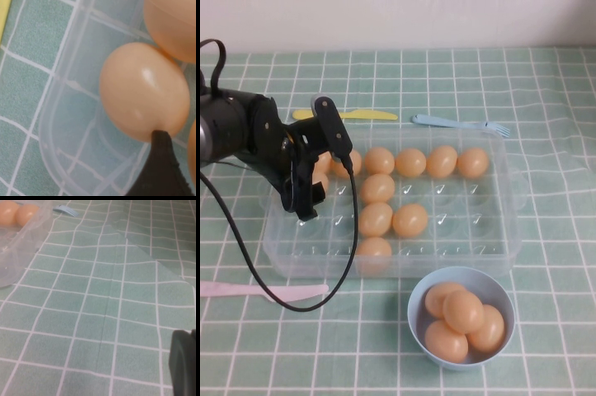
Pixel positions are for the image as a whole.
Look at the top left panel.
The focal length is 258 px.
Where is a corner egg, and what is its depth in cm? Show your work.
Position in the image: (143, 90)
Edges: (132, 43), (153, 129)
Size in pixels = √((153 − 132)² + (129 − 43)²) = 89 px
True size ≈ 4.5 cm
Distance from the camera = focal length × true size ÷ size in pixels = 258 × 4.5 ÷ 89 = 13.0 cm
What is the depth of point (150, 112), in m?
0.12
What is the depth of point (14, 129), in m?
0.20
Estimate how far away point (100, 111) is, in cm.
17.0
